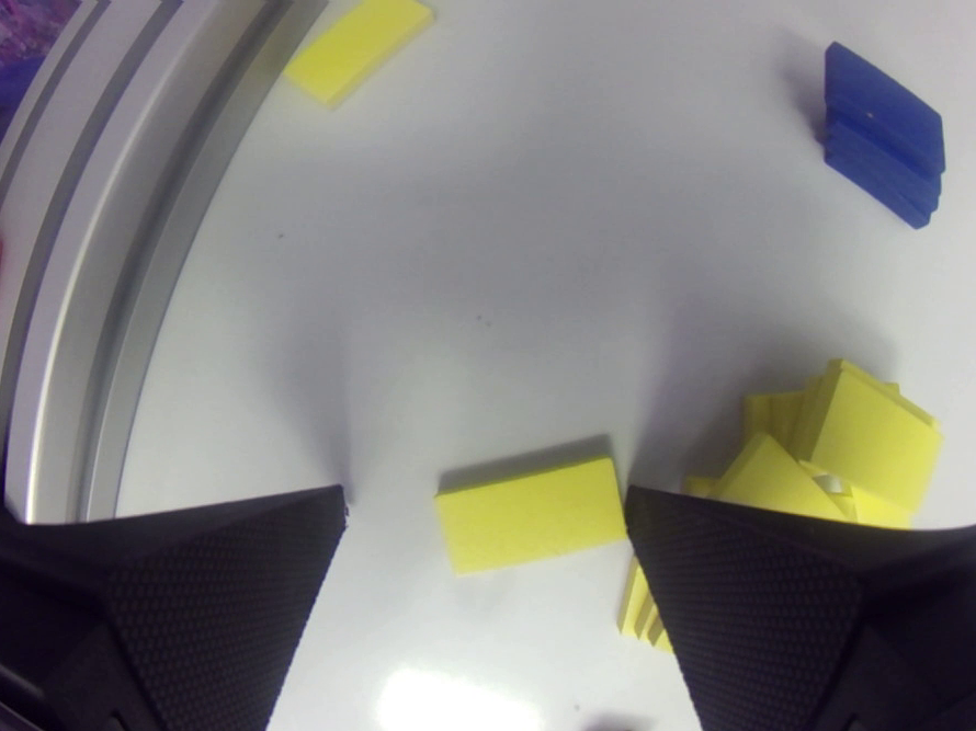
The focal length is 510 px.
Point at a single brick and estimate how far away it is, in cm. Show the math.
Position in the image: (531, 514)
Edge pixels: (442, 536), (619, 497)
Size in pixels = √((619 − 442)² + (536 − 497)²) = 181 px
Actual size ≈ 4.2 cm
Distance from the camera = focal length × actual size / size in pixels = 510 × 4.2 / 181 = 11.8 cm
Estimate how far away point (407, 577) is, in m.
0.118
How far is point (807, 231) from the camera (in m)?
0.115
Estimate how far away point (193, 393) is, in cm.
12.1
